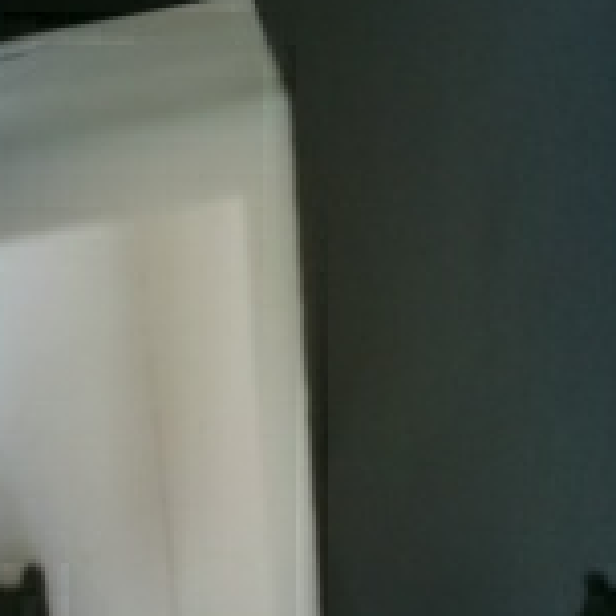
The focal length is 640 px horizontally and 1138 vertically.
Input: I'm wondering how far the surface at 455,83 is from the surface at 362,374. In m, please.
Output: 0.053 m
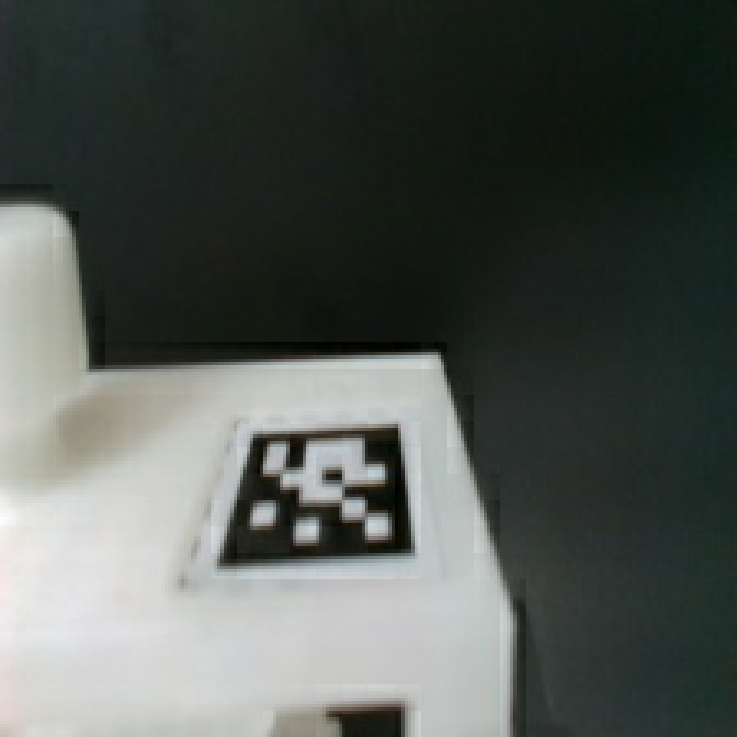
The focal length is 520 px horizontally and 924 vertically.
Input: I'm wondering how far the surface at 97,47 is from the surface at 537,90. In m, please.
Output: 0.081 m
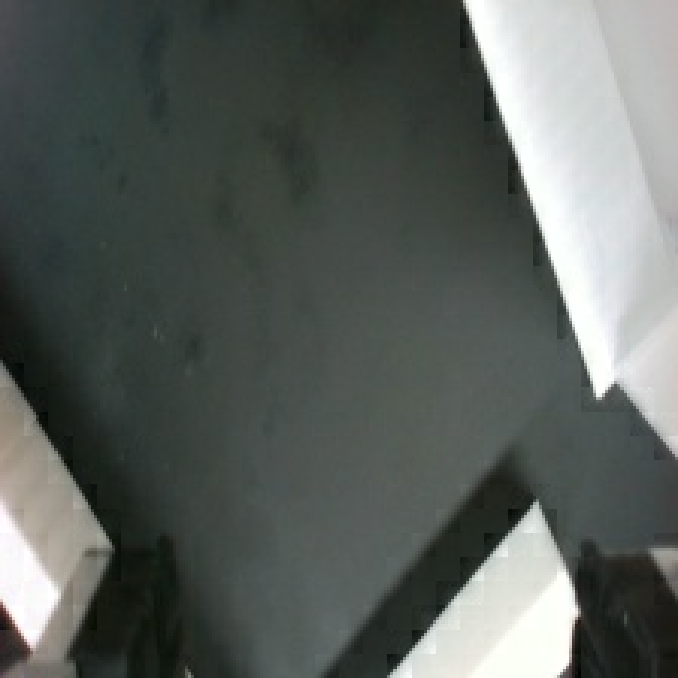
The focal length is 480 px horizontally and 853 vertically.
Input: I'm wondering how far the surface at 116,367 is from the surface at 334,503. In m, please.
Output: 0.097 m
